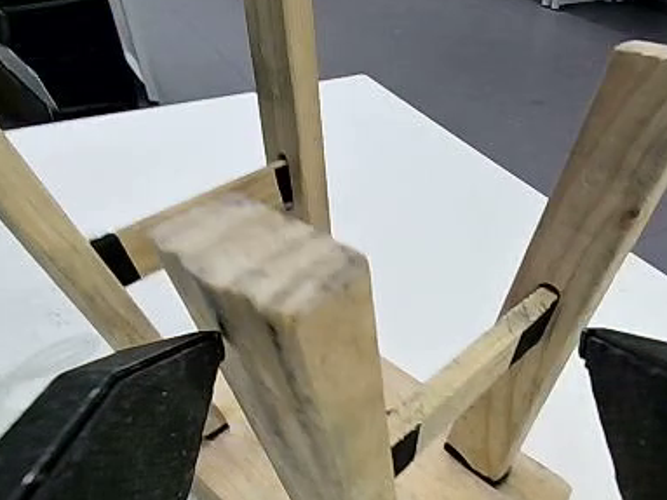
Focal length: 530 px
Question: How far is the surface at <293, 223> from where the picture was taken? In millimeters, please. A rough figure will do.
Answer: 105 millimeters.

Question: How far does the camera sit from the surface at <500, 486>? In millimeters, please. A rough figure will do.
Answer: 263 millimeters.

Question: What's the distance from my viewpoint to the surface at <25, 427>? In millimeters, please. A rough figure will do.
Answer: 65 millimeters.

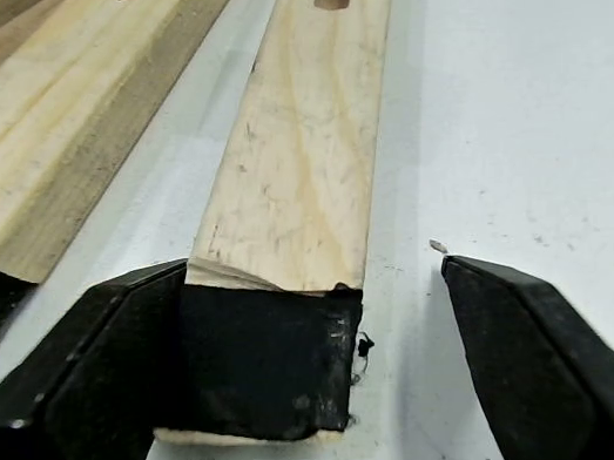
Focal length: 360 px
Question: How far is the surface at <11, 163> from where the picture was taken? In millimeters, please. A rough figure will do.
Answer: 105 millimeters.

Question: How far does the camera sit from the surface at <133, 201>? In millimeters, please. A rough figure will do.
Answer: 122 millimeters.

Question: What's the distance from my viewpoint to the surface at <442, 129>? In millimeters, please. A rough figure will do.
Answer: 128 millimeters.

